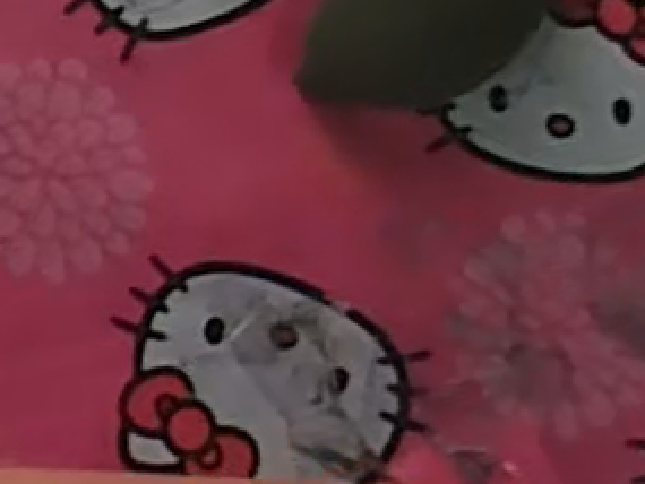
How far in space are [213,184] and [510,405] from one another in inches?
4.38

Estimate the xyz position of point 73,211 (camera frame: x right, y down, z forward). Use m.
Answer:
(-0.075, -0.009, 0.450)

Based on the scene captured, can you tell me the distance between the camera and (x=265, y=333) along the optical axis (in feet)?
1.50

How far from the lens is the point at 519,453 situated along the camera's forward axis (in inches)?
18.19

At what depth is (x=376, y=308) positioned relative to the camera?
1.514 feet

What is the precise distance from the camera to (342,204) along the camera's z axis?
0.46 metres

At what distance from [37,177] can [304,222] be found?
0.08m

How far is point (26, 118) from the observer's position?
1.479ft

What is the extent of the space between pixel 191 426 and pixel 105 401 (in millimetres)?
27

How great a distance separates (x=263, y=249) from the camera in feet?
1.50

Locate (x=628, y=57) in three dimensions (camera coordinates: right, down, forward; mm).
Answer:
(94, -58, 489)

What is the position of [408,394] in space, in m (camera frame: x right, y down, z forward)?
(0.025, 0.046, 0.463)

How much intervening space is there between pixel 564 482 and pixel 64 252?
0.16m

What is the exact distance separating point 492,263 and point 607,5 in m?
0.09

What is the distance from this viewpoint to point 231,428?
45.4 cm

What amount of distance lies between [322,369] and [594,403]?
0.08 metres

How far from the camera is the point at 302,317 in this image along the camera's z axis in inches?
18.02

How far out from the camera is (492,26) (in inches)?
18.58
